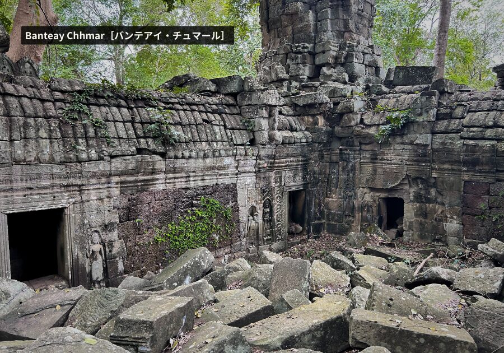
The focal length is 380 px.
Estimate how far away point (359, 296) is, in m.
4.531
